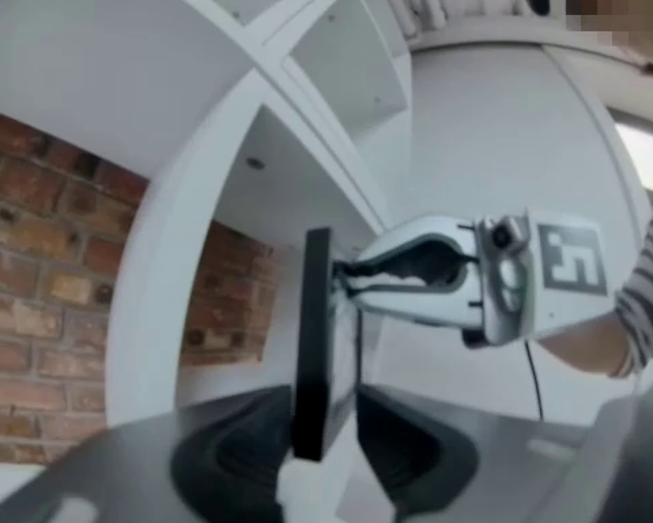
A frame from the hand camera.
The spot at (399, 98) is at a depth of 35.7 centimeters.
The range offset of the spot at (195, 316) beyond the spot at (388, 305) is 20.0 centimeters.
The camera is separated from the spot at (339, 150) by 15.3 centimeters.
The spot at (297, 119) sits 11.4 centimeters from the camera.
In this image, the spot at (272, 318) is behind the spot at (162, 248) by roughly 32.6 centimeters.
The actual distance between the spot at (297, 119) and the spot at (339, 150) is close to 4.7 centimeters.
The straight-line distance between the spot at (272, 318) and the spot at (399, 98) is 51.6 centimeters.
